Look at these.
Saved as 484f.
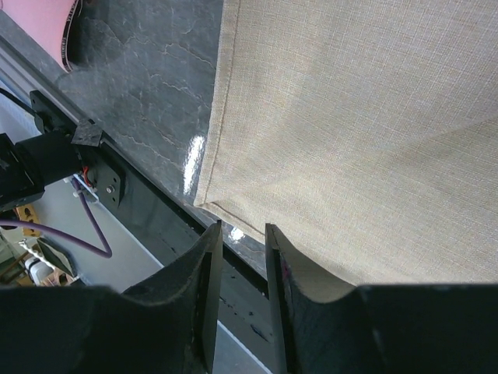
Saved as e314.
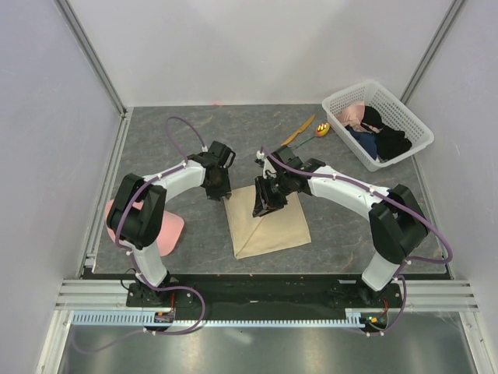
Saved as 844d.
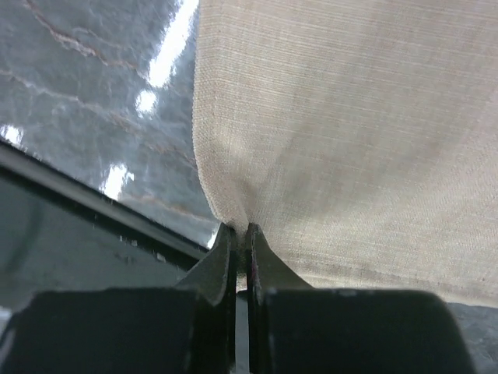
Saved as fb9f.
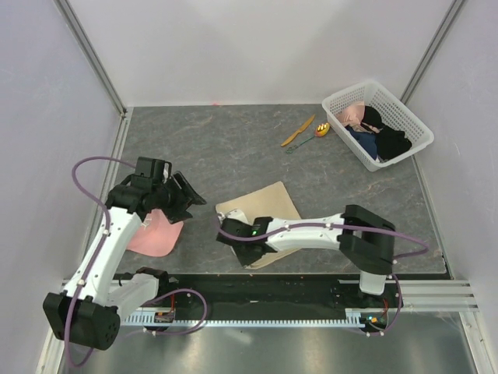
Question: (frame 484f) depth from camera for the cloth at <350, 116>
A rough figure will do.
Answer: About 19 centimetres.

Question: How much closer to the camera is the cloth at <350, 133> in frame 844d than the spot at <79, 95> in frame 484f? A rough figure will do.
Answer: 24 centimetres.

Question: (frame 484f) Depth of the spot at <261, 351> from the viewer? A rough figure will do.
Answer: About 38 centimetres.

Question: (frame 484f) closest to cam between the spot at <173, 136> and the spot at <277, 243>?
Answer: The spot at <277, 243>.

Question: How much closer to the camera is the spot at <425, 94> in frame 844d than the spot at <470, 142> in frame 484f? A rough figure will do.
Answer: 4 centimetres.

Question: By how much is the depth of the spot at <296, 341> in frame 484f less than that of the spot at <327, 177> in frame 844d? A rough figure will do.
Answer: 8 centimetres.

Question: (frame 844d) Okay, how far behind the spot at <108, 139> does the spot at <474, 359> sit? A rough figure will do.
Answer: About 6 centimetres.

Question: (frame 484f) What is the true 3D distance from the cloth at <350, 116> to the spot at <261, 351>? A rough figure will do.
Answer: About 32 centimetres.

